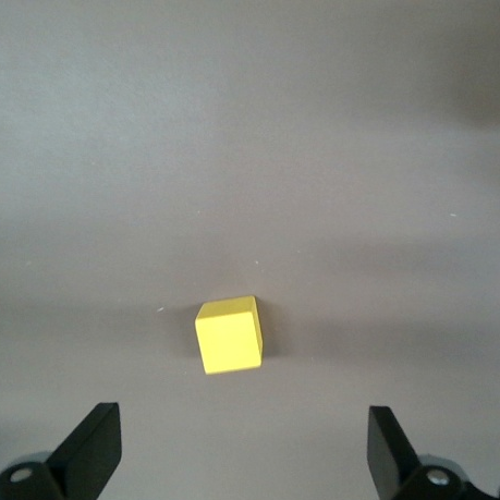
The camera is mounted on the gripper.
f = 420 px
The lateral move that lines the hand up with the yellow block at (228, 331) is 2.8 centimeters left.
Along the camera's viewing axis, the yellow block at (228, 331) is 35.7 centimeters out.
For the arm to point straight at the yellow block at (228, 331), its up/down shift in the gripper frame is 2.1 centimeters down.
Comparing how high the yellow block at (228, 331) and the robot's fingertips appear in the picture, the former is higher.
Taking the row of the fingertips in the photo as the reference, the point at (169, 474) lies below it.
